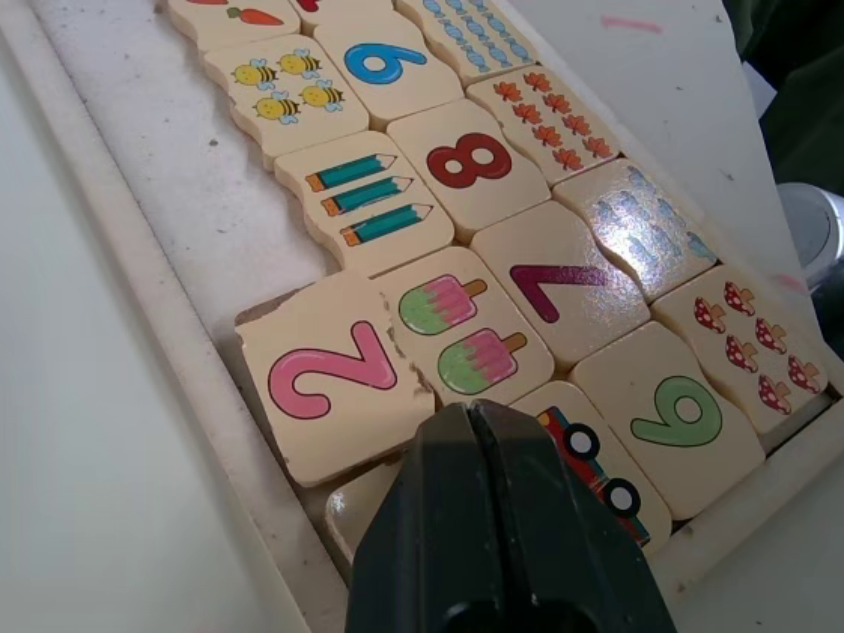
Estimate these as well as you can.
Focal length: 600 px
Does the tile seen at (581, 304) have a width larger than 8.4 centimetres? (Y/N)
N

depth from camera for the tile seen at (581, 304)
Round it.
Around 13 centimetres

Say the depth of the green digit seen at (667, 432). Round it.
Around 12 centimetres

